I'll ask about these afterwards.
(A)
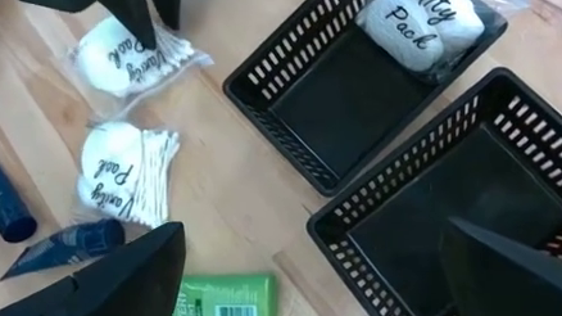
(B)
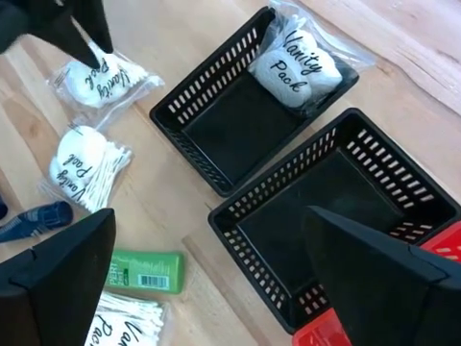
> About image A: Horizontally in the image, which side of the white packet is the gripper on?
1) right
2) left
1
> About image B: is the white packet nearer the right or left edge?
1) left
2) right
1
